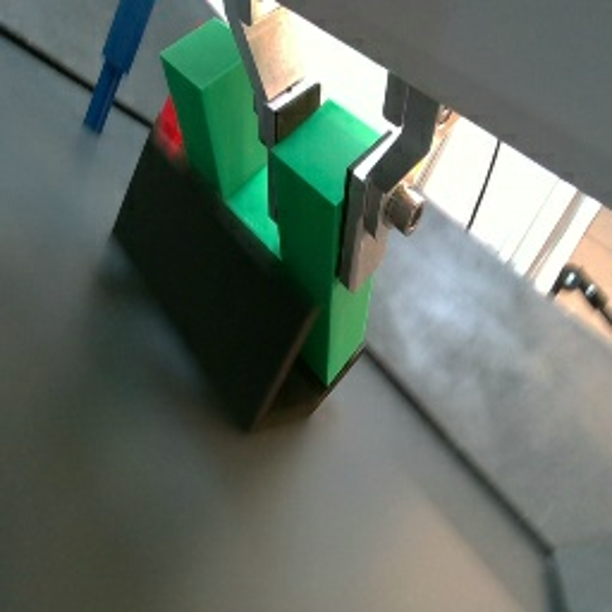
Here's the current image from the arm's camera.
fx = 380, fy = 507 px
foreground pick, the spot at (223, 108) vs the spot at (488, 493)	spot at (223, 108)
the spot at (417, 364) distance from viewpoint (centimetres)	36.2
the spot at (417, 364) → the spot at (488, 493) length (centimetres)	10.2
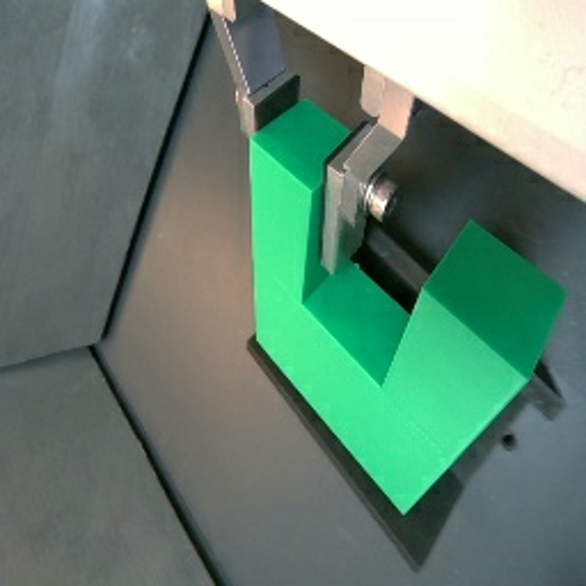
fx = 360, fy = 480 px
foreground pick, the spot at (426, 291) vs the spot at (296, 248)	spot at (426, 291)
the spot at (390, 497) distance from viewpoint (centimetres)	17.1
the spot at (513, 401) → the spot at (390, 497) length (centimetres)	6.7
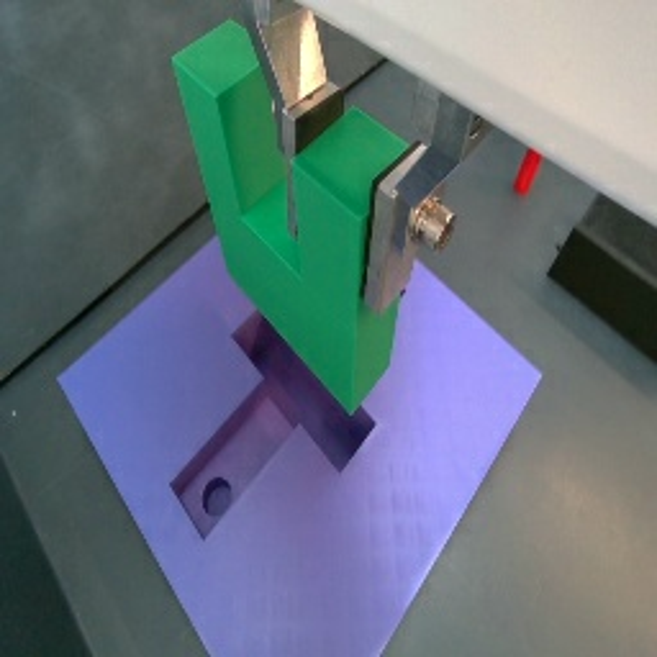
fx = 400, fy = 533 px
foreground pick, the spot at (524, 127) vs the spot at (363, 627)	spot at (524, 127)
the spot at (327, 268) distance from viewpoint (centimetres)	14.5
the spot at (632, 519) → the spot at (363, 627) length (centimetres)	21.2
